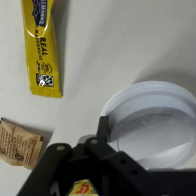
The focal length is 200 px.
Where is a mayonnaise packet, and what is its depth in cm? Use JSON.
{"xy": [42, 51], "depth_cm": 15.8}
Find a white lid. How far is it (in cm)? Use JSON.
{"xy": [161, 136], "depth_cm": 15.8}
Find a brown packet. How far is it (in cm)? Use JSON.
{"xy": [19, 144], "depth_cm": 21.4}
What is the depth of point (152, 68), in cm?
18.1
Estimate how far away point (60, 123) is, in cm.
20.9
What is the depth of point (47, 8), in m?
0.14
